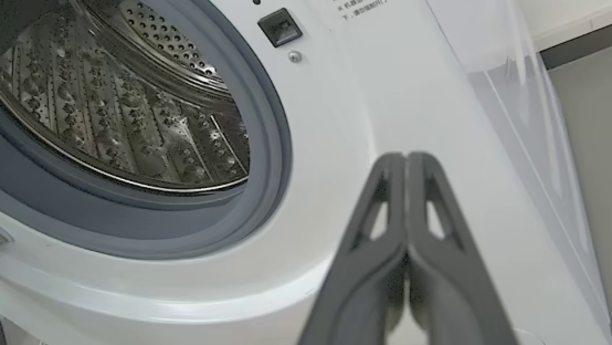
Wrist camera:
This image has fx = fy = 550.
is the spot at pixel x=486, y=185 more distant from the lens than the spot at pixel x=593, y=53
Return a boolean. False
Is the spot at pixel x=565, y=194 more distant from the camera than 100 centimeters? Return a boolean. False
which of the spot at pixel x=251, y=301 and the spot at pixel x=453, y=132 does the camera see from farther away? The spot at pixel x=251, y=301.
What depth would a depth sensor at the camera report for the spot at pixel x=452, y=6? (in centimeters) 37 centimeters.
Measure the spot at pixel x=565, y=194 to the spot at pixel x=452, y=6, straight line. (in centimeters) 31 centimeters.
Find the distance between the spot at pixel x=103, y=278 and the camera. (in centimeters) 64 centimeters.
